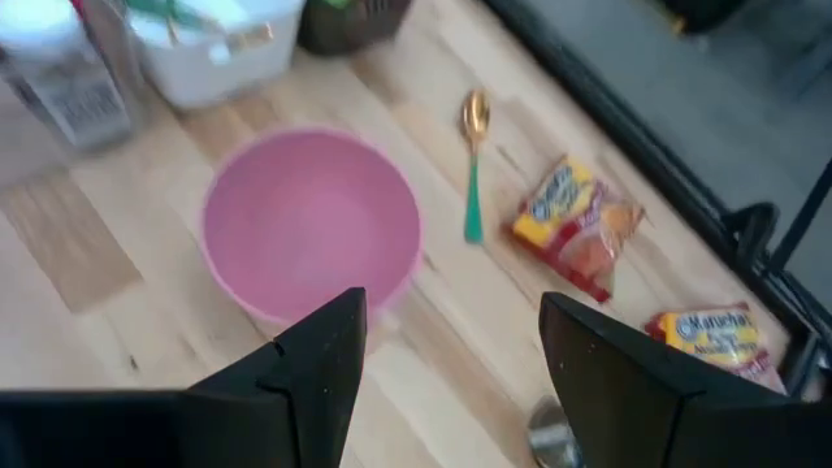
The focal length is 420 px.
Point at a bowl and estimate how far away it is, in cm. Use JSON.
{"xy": [313, 222], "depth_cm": 34.4}
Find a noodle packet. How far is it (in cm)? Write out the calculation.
Pixel: (573, 225)
Edges: (534, 193), (619, 254)
Span in pixels = sqrt((619 - 534)^2 + (254 - 193)^2) = 105 px
True span ≈ 9.6 cm
Depth = focal length * true span / span in pixels = 420 * 9.6 / 105 = 38.4 cm
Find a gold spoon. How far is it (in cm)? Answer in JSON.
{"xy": [475, 105], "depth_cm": 45.2}
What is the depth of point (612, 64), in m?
2.11
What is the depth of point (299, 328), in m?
0.08
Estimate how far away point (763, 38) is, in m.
2.67
